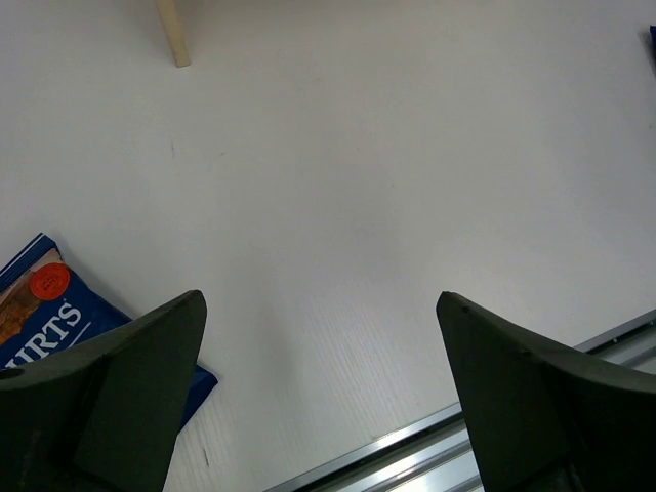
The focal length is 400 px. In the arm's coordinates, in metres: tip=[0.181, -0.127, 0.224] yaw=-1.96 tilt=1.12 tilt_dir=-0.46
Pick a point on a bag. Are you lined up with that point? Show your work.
Bag: pixel (51, 313)
Where the gripper would land if lowered straight down: (294, 330)
Error right in the picture ~ -0.193 m
Error up in the picture ~ 0.009 m
Picture right, in the arm's axes = (cos(yaw), sin(yaw)) = (cos(-1.96), sin(-1.96)) = (-0.379, -0.925)
Picture up, in the arm's axes = (-sin(yaw), cos(yaw)) = (0.925, -0.379)
Move = error right * picture right + error up * picture up = -0.193 * (-0.379, -0.925) + 0.009 * (0.925, -0.379) = (0.081, 0.175) m
Goal = tip + move = (0.181, -0.127) + (0.081, 0.175) = (0.262, 0.048) m
Distance to move = sqrt(0.081**2 + 0.175**2) = 0.193 m
Lined up (within 0.02 m)? 0.193 >= 0.02, so no
